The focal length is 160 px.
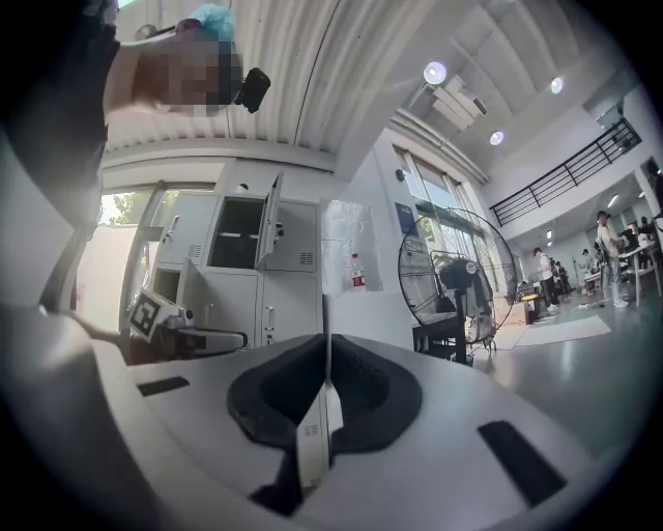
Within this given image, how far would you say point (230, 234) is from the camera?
756 mm

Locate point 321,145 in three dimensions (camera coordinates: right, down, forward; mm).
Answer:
(-101, -1317, 1557)

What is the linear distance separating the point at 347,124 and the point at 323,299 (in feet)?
5.551

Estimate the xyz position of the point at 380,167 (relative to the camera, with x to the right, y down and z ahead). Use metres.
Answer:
(0.742, -1.381, 2.063)

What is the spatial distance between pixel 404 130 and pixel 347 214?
146.12 inches

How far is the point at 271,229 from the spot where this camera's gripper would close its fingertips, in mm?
535

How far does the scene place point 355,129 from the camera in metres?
1.175

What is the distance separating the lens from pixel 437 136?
2.888 meters

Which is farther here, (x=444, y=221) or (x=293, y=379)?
(x=444, y=221)

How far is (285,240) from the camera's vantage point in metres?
0.821

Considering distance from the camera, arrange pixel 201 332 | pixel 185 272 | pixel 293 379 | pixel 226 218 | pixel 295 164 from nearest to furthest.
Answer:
pixel 293 379 → pixel 201 332 → pixel 185 272 → pixel 226 218 → pixel 295 164

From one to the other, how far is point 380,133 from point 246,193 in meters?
1.274

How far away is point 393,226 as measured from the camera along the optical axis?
5.698 ft

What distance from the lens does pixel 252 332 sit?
2.080 ft

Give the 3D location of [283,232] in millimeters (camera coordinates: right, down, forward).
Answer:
(-257, -153, 827)

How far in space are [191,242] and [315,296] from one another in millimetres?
712

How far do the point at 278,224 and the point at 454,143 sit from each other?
5.445 m

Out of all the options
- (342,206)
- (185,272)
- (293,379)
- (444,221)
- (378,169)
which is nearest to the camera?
(293,379)

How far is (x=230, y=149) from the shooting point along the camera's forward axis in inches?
49.30

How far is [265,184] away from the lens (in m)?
1.390

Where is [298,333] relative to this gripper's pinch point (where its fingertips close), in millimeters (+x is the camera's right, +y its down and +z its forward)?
(-143, 291, 589)

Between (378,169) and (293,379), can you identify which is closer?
(293,379)

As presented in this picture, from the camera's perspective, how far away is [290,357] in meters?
0.069

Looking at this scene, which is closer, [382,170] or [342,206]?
[342,206]

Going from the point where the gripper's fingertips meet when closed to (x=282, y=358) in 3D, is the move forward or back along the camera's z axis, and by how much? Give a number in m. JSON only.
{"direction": "back", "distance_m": 0.040}

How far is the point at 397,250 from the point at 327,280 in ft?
3.502

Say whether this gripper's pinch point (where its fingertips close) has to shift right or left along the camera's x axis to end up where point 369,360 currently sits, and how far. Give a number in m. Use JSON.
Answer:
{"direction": "right", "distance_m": 0.026}
